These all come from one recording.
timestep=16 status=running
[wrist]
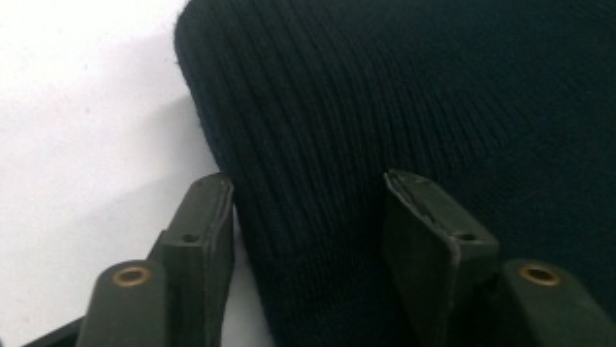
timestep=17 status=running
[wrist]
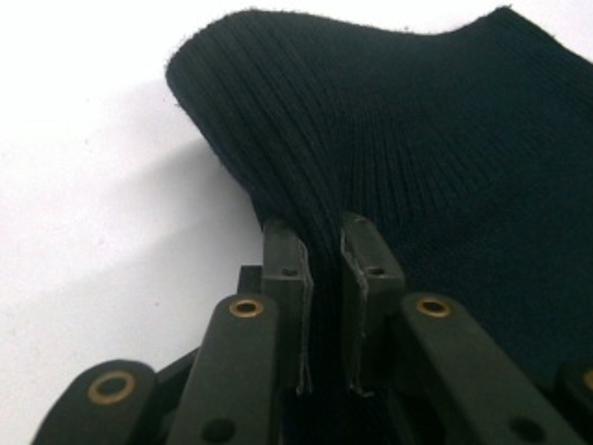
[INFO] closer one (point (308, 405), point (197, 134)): point (308, 405)
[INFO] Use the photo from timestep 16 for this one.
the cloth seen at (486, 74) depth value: 0.129 m
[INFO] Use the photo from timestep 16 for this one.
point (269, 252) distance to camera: 0.088 m
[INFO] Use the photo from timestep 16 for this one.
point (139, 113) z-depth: 0.124 m
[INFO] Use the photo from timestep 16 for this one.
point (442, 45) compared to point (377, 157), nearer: point (377, 157)
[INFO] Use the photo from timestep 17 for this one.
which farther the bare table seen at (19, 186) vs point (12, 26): point (12, 26)
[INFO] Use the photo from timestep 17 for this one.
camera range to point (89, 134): 0.126 m
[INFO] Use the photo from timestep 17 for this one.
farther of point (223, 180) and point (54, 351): point (223, 180)
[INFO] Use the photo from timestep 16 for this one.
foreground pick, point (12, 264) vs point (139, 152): point (12, 264)
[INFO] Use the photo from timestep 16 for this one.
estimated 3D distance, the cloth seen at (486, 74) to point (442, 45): 0.017 m
